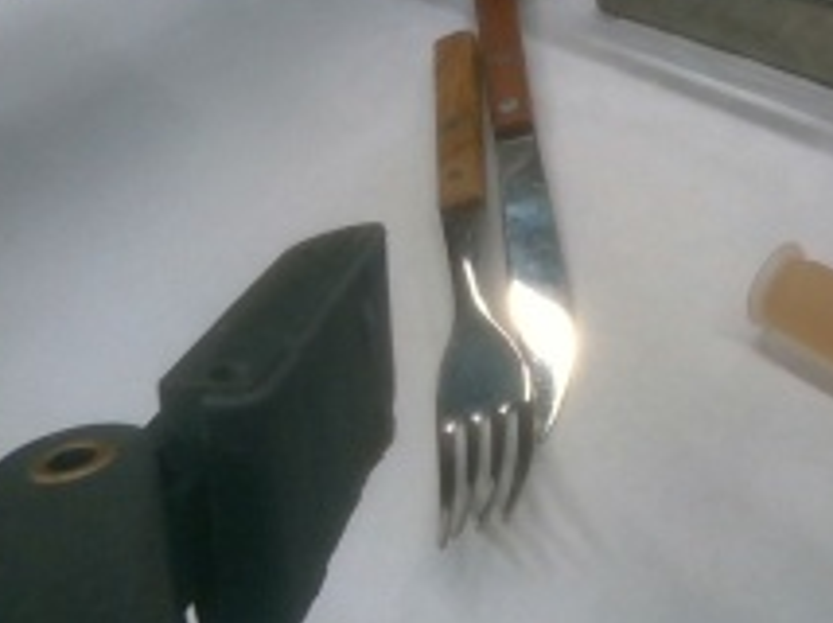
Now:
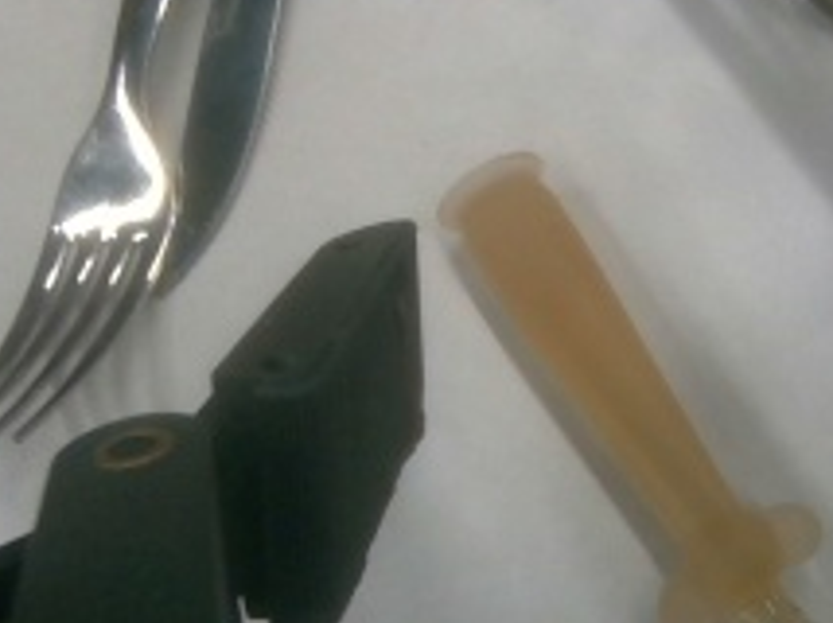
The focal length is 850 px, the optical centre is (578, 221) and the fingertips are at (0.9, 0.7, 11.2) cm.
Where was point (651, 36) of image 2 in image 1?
[831, 178]
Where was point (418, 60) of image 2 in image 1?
[671, 238]
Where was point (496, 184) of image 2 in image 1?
[781, 269]
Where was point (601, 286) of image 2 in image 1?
out of view
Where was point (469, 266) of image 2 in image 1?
[779, 345]
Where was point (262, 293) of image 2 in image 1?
[624, 416]
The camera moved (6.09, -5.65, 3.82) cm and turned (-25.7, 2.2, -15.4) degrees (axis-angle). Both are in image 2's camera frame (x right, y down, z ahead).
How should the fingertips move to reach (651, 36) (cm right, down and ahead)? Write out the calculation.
In image 1: (831, 178)
Lens distortion: small
Without the rotation = (831, 178) rotated by (25.7, -2.2, 15.4) degrees = (880, -157)
Disparity in x = 880 - 651 = 229 px
Pixels from centre = 880 - 578 = 302 px
Depth = (focal length · move right - pixels from centre · move ahead) / disparity = (850 · 6.09 - 302 · 3.82) / 229 = (5176.5 - 1153.64) / 229 = 4022.86 / 229 = 17.6 cm
Right of the camera = (x - centre x) · depth / focal length = (651 - 578) · 17.6 / 850 = 1.5 cm
Down from the camera = (y - centre y) · depth / focal length = (36 - 221) · 17.6 / 850 = -3.8 cm
Offset = (right, down, depth) - fingertips = (1.5, -3.8, 17.6) - (0.9, 0.7, 11.2) = (0.6, -4.5, 6.4) cm
Between the fingers? no
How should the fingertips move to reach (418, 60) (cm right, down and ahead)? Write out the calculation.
In image 1: (671, 238)
Lens distortion: small
Without the rotation = (671, 238) rotated by (25.7, -2.2, 15.4) degrees = (691, -138)
Disparity in x = 691 - 418 = 273 px
Pixels from centre = 691 - 578 = 113 px
Depth = (focal length · move right - pixels from centre · move ahead) / disparity = (850 · 6.09 - 113 · 3.82) / 273 = (5176.5 - 431.66) / 273 = 4744.84 / 273 = 17.4 cm
Right of the camera = (x - centre x) · depth / focal length = (418 - 578) · 17.4 / 850 = -3.3 cm
Down from the camera = (y - centre y) · depth / focal length = (60 - 221) · 17.4 / 850 = -3.3 cm
Offset = (right, down, depth) - fingertips = (-3.3, -3.3, 17.4) - (0.9, 0.7, 11.2) = (-4.2, -4.0, 6.2) cm
Between the fingers? no
